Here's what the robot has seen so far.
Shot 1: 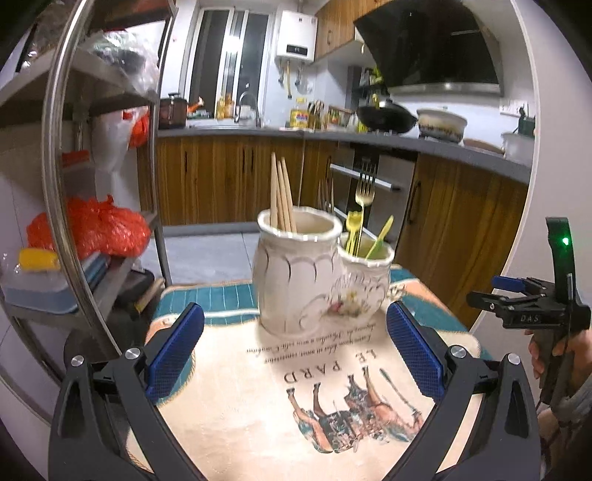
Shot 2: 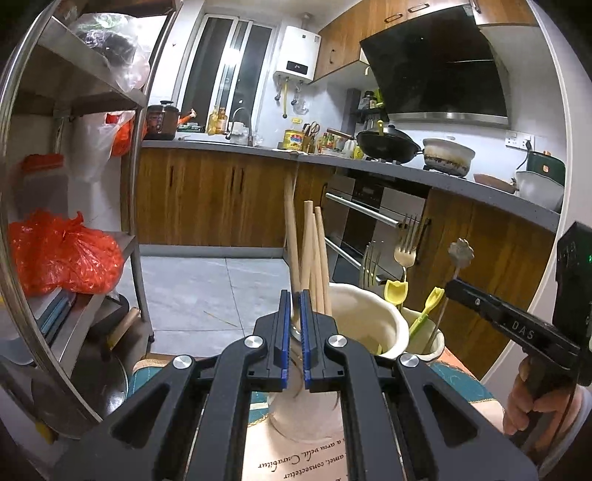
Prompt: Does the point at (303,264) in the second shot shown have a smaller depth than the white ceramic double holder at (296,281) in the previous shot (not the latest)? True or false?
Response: true

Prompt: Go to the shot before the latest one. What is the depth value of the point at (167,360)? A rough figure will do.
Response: 7cm

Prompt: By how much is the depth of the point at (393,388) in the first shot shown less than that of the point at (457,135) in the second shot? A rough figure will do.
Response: 73cm

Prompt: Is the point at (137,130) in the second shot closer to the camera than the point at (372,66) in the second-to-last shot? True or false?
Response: true

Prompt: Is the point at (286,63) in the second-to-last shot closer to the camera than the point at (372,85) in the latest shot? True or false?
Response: false

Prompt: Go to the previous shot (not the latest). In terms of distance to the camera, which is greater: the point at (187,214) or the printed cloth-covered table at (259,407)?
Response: the point at (187,214)

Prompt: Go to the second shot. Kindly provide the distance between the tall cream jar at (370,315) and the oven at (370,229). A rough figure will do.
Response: 74cm

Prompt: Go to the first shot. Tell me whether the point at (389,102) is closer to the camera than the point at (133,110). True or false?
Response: false

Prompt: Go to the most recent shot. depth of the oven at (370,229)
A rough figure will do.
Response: 85cm

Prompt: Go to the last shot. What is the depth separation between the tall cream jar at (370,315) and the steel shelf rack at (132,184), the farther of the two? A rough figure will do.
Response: 38cm

